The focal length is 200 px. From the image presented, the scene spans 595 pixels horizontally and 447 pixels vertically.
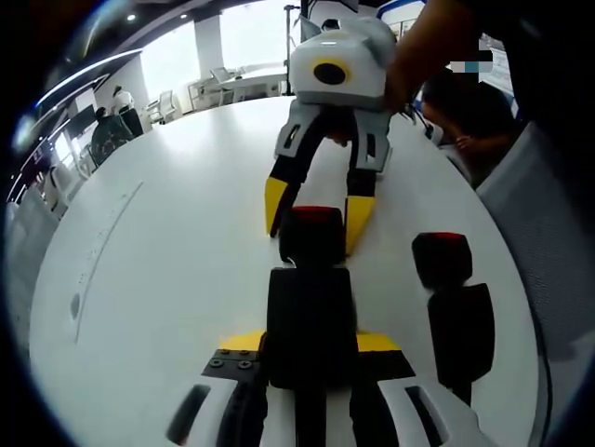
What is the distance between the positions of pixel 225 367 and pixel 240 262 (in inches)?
3.98

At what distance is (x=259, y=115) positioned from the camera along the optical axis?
39.2 cm

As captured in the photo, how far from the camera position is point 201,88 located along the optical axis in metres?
3.066

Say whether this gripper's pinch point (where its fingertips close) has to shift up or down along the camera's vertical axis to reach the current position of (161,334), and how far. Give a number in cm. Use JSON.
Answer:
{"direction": "down", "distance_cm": 2.1}

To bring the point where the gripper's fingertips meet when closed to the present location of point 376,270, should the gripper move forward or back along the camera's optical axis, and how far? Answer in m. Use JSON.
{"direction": "forward", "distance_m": 0.035}

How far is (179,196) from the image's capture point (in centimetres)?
21.9

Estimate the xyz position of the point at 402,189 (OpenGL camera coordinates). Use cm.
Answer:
(11.4, 5.9, -21.2)

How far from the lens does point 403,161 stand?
0.832 feet

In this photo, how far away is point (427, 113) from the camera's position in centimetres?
75.5

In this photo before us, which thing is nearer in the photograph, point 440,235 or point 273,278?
point 273,278

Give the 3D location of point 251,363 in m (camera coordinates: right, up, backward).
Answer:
(-0.024, -0.054, -0.071)

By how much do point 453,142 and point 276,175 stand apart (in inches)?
39.86

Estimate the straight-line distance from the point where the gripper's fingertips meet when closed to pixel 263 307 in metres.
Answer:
0.041

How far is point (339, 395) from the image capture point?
3.76 inches

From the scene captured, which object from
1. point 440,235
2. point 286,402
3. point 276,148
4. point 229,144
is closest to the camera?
point 286,402

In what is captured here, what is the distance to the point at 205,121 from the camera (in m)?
0.421

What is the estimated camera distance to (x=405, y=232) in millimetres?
173

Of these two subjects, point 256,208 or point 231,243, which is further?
point 256,208

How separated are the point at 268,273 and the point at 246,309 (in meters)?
0.034

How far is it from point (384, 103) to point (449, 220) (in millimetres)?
146

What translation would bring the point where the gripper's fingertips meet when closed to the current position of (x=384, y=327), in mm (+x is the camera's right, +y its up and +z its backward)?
(51, -4, -7)

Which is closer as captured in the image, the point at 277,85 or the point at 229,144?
the point at 229,144

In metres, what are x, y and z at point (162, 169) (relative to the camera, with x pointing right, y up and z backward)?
(-0.269, 0.129, -0.276)

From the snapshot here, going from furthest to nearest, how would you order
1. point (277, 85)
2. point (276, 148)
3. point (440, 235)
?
point (277, 85), point (276, 148), point (440, 235)

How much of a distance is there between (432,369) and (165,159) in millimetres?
496

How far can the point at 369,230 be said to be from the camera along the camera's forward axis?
0.175 metres

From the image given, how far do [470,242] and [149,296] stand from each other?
0.336 meters
